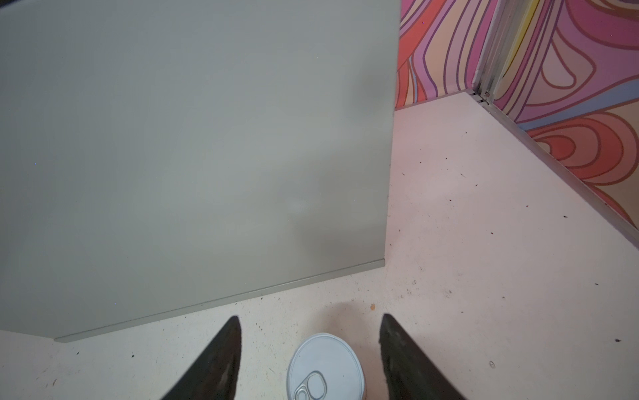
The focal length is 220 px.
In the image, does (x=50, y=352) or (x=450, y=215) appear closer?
(x=450, y=215)

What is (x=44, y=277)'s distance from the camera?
0.221 metres

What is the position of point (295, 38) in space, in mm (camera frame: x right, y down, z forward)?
(-5, -71, 106)

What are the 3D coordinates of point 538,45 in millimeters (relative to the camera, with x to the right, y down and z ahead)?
(409, -252, 395)

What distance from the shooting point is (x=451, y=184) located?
371mm

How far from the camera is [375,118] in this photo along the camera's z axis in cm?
14.3

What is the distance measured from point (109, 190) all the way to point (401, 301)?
0.318 meters

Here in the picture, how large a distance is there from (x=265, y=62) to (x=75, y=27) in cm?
7.7

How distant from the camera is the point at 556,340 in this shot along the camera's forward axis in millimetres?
235

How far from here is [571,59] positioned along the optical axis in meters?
0.350

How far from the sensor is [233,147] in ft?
0.463

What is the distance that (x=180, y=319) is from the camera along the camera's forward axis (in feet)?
1.133

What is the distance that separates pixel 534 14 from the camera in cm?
39.1

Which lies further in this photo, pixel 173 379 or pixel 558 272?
pixel 173 379

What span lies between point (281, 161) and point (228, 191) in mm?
46

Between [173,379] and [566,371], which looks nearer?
[566,371]

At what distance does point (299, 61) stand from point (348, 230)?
159 millimetres

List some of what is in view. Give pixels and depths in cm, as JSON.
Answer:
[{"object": "yellow can", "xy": [324, 367], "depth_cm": 21.9}]
